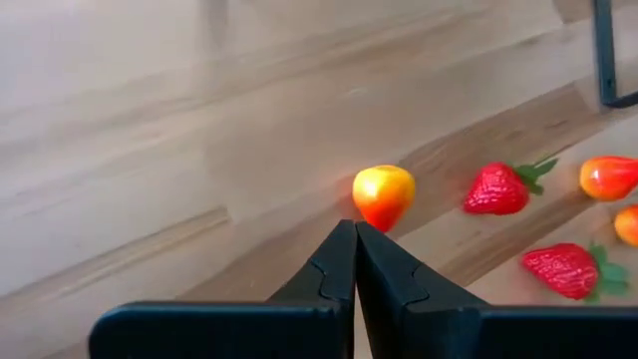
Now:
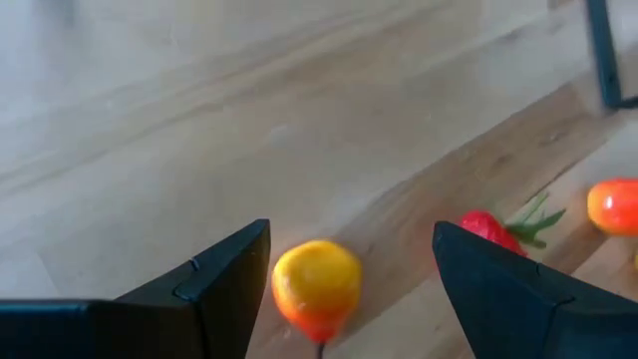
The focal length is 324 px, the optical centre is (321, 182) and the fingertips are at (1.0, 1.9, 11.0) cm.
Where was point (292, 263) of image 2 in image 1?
[370, 174]
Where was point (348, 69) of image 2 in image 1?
[405, 54]
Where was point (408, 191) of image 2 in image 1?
[443, 145]
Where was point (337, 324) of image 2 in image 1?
[397, 218]
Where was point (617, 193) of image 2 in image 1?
[602, 167]
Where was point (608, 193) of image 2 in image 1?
[596, 167]
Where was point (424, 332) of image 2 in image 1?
[449, 244]
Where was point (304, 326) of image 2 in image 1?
[375, 216]
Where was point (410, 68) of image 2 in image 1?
[450, 59]
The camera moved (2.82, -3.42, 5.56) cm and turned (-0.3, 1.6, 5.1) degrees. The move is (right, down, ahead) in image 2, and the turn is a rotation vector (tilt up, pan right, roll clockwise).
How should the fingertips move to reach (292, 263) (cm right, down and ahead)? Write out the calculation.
Match in image 1: (370, 174)
Lens distortion: small
Corrected for the turn = (370, 174) rotated by (0.3, -1.6, -5.1) degrees = (360, 168)
Shift in y = 168 − 263 = -95 px
Pixels from centre = 168 − 182 = -14 px
Depth = (focal length × move down − pixels from centre × move ahead) ÷ shift = (324 × (-3.42) − (-14) × 5.56) ÷ (-95) = (-1108.08 − (-77.84)) ÷ (-95) = -1030.24 ÷ (-95) = 10.8 cm
Right of the camera = (x − centre x) × depth ÷ focal length = (292 − 321) × 10.8 ÷ 324 = -1.0 cm
Down from the camera = (y − centre y) × depth ÷ focal length = (263 − 182) × 10.8 ÷ 324 = 2.7 cm
From the fingertips = (right, down, depth) − fingertips = (-1.0, 2.7, 10.8) − (1.0, 1.9, 11.0) = (-2.0, 0.8, -0.2) cm
Between the fingers? yes
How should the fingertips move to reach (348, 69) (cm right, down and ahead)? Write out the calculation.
Match in image 1: (405, 54)
Lens distortion: small
Corrected for the turn = (405, 54) rotated by (0.3, -1.6, -5.1) degrees = (384, 46)
Shift in x = 384 − 348 = 36 px
Pixels from centre = 384 − 321 = 63 px
Depth = (focal length × move right − pixels from centre × move ahead) ÷ shift = (324 × 2.82 − 63 × 5.56) ÷ 36 = (913.68 − 350.28) ÷ 36 = 563.4 ÷ 36 = 15.6 cm
Right of the camera = (x − centre x) × depth ÷ focal length = (348 − 321) × 15.6 ÷ 324 = 1.3 cm
Down from the camera = (y − centre y) × depth ÷ focal length = (69 − 182) × 15.6 ÷ 324 = -5.4 cm
From the fingertips = (right, down, depth) − fingertips = (1.3, -5.4, 15.6) − (1.0, 1.9, 11.0) = (0.3, -7.3, 4.6) cm
Between the fingers? no
